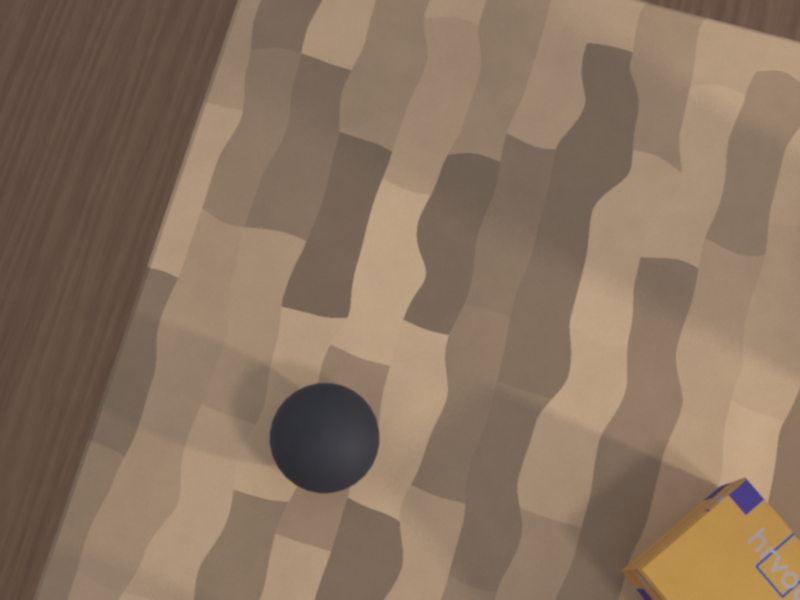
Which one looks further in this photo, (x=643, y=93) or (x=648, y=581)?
(x=643, y=93)

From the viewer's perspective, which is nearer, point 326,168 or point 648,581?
point 648,581

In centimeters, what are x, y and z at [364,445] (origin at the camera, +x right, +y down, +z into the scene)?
(-1.2, 5.1, 44.7)

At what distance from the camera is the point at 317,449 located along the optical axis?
440mm

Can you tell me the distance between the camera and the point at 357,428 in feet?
1.46

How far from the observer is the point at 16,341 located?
1.26 metres

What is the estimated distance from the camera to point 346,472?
44.5 cm

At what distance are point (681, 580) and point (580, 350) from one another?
98mm

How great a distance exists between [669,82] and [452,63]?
0.288 feet

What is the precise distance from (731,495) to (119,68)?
1.03 metres

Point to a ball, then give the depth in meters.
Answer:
(324, 438), 0.440 meters

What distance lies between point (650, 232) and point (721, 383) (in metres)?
0.07

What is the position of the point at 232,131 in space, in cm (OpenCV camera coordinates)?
(-6.7, -6.7, 50.8)

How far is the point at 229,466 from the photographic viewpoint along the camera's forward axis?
0.48 metres

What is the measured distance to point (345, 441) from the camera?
1.450 ft

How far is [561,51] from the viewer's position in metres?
0.52

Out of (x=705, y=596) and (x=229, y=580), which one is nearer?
(x=705, y=596)

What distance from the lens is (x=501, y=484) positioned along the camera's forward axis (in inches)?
18.73
